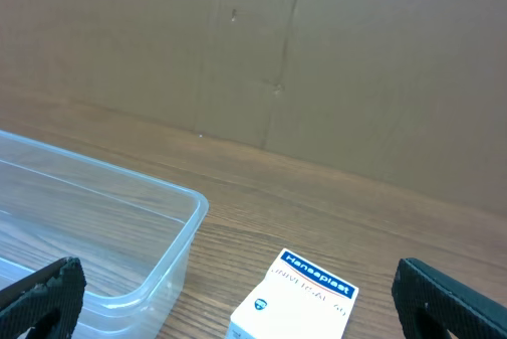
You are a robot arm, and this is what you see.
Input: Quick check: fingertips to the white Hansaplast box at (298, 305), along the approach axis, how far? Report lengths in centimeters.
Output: 12.4
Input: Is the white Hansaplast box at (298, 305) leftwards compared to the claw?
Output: No.
